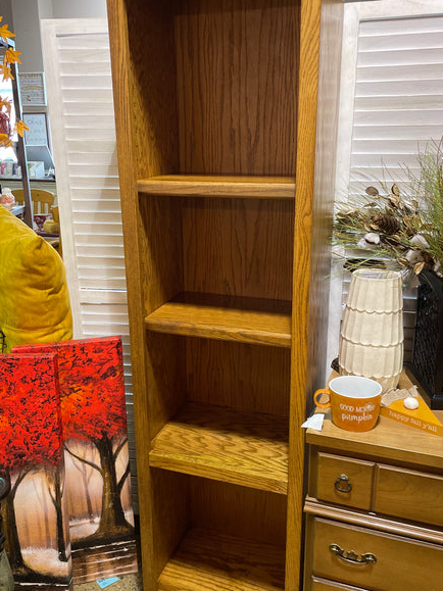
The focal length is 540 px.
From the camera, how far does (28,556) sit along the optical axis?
5.39ft

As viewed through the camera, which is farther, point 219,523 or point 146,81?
point 219,523

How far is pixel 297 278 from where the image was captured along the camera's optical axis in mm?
1274

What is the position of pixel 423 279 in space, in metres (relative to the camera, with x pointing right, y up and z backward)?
(0.53, 0.04, -1.41)

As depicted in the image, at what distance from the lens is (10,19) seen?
5984mm

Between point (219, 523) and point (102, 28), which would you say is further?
point (219, 523)

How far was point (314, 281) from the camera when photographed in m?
1.35

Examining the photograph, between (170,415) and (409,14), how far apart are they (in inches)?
52.5

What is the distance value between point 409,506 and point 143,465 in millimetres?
722

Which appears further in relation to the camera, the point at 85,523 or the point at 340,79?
the point at 85,523

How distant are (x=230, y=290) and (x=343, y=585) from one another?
861 millimetres

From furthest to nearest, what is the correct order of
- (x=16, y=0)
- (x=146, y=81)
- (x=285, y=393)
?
(x=16, y=0)
(x=285, y=393)
(x=146, y=81)

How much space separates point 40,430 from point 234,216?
0.84 meters

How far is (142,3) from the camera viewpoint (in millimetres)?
1353

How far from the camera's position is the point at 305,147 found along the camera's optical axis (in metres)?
1.18

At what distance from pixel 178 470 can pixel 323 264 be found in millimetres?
697

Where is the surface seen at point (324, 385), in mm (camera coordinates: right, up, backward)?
(319, -279, -1678)

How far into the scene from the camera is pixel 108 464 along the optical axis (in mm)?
1758

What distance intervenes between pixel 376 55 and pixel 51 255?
107 cm

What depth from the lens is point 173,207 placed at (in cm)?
162

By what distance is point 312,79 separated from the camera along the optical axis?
3.77 ft

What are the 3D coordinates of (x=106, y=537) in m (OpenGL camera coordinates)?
(-0.38, -0.81, -1.80)

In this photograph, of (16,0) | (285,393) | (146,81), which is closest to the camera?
(146,81)
